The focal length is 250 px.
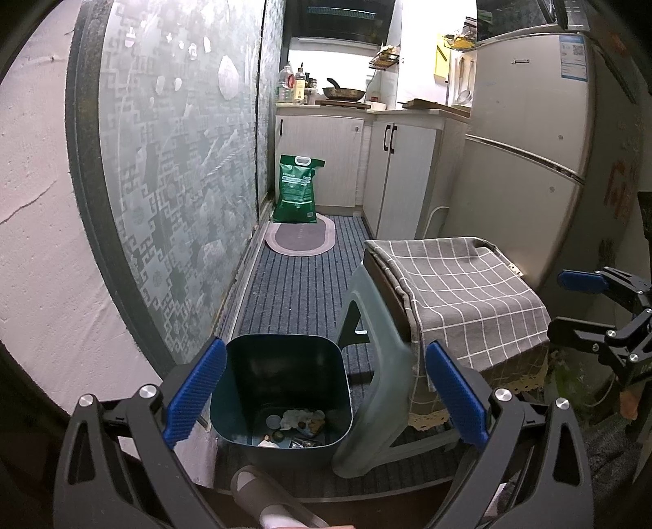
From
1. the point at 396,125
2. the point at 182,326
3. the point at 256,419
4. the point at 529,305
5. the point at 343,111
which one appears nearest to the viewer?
the point at 529,305

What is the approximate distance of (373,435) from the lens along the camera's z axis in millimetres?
335

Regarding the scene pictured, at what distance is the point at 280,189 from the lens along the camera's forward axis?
144.5 centimetres

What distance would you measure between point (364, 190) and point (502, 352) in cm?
147.8

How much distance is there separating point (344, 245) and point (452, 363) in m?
1.269

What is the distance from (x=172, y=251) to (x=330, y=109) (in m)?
1.314

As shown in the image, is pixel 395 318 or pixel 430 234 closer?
pixel 395 318

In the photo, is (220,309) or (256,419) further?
(220,309)

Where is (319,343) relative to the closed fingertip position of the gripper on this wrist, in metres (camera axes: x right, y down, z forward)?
(-0.007, 0.107, 0.338)

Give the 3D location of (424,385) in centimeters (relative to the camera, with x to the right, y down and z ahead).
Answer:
(11.7, 13.3, 24.9)

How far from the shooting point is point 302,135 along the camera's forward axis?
4.466 ft

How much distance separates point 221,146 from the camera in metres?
0.602

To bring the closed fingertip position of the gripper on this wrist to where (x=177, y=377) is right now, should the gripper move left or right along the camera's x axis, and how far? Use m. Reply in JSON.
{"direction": "left", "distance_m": 0.053}

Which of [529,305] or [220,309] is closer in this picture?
[529,305]

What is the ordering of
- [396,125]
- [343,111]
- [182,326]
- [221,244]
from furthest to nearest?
[343,111] → [396,125] → [221,244] → [182,326]

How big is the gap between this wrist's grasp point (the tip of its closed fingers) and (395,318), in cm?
19.1

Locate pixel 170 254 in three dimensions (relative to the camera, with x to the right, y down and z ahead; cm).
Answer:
(-28.3, -2.8, 40.5)

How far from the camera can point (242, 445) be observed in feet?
0.894

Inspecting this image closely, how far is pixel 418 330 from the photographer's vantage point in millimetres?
258

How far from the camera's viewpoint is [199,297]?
1.805 feet

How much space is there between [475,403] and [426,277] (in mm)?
324

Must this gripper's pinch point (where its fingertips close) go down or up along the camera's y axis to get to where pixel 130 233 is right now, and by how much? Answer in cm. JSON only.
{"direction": "up", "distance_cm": 8.7}

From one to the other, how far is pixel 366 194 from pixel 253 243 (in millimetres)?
825

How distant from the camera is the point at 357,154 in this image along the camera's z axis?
1.439 metres

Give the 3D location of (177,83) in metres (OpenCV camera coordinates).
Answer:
(-0.265, -0.339, 0.300)

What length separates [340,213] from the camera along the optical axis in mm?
1687

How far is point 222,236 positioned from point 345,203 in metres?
1.100
